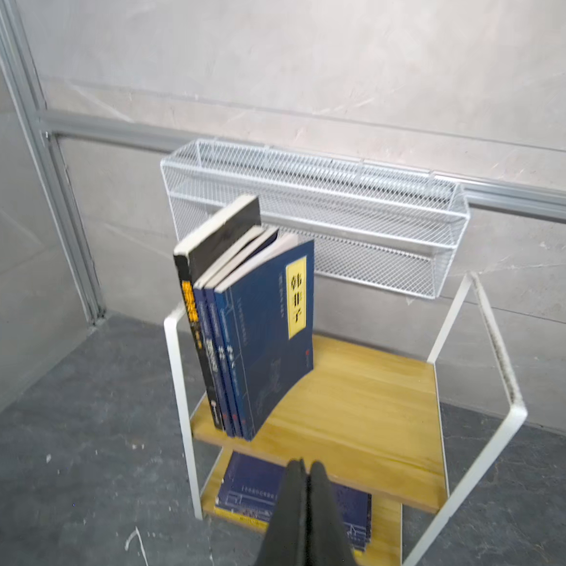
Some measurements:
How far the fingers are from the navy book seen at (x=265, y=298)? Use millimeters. Roughly 230mm.
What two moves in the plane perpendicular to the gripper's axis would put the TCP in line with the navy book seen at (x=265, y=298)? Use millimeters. Left 47mm / down 60mm.
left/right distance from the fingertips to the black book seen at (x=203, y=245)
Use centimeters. Left 9.6cm.
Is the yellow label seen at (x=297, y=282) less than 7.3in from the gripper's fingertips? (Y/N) N.
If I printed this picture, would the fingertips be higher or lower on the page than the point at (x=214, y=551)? Higher.
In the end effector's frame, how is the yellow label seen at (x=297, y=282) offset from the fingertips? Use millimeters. Left 18mm / down 64mm / forward 259mm.
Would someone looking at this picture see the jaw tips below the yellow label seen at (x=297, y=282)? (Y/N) Y.
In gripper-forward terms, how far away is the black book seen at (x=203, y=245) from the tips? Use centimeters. Roughly 20.7cm.
